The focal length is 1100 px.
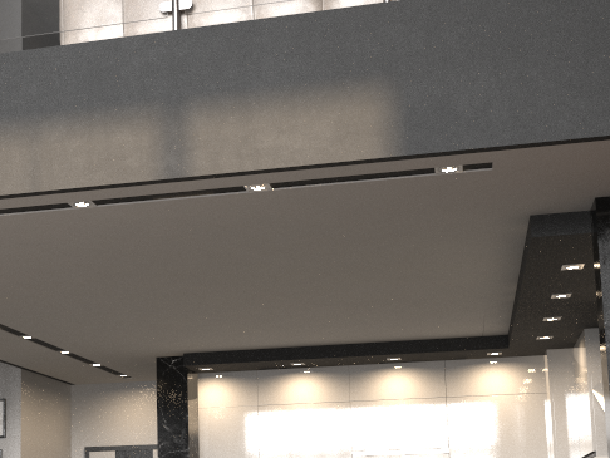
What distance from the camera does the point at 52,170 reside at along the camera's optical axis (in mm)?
4333

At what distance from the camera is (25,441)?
29.3 feet

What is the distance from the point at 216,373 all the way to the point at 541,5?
530cm

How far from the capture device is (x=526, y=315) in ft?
22.5

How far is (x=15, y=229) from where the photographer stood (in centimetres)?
482

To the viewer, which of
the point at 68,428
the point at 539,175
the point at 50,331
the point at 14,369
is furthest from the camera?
the point at 68,428

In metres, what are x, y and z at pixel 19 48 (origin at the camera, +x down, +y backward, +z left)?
(-1.59, -9.74, 2.52)

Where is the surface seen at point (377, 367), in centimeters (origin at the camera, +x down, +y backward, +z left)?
(109, -869, -57)

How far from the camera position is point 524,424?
8.42m

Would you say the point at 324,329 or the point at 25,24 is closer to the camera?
the point at 25,24

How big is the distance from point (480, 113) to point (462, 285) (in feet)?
7.92

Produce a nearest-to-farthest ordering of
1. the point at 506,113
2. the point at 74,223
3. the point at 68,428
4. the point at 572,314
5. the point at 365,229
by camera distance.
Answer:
the point at 506,113
the point at 74,223
the point at 365,229
the point at 572,314
the point at 68,428

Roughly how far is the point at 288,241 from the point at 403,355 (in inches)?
129

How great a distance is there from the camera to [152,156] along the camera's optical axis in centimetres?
428

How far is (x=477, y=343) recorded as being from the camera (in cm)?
817

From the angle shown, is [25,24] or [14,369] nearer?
[25,24]

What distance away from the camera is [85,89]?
4.40 metres

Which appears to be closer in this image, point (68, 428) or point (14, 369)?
point (14, 369)

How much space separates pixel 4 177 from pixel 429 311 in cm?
353

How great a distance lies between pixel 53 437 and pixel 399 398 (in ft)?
10.5

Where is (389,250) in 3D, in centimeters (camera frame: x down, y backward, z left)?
(11, -552, -41)

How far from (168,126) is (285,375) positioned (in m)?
4.76

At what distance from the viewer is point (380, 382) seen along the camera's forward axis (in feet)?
28.4
